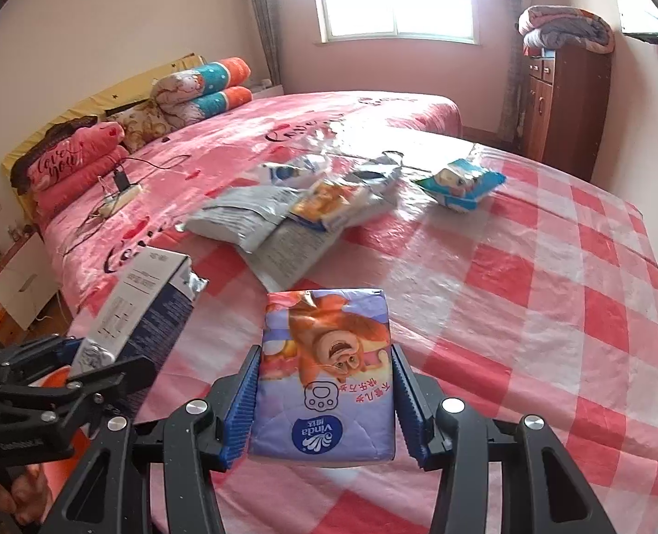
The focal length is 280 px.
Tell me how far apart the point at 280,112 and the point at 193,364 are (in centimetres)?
133.5

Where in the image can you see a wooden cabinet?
(563, 109)

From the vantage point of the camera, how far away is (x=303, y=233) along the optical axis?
0.228 m

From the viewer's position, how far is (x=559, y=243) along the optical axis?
0.216 metres

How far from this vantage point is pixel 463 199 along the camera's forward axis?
0.793ft

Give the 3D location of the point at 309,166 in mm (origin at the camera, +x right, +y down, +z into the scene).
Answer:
(-24, -123, 331)

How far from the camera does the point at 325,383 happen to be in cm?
9.4

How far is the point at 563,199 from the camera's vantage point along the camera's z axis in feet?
0.879

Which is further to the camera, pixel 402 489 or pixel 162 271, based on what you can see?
pixel 162 271

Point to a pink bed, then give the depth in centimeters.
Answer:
[280, 127], 94.7 centimeters

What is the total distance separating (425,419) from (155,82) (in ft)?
8.498

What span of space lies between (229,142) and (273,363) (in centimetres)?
103.5

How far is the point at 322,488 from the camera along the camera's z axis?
0.117m

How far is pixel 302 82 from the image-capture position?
249.4 cm

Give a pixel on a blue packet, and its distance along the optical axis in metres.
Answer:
(460,185), 0.246 metres

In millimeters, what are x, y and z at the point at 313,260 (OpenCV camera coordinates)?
(-12, -5, 222)

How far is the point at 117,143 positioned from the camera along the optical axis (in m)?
1.202

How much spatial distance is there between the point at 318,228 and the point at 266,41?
3.099m

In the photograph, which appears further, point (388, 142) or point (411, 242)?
point (388, 142)

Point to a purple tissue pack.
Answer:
(327, 371)
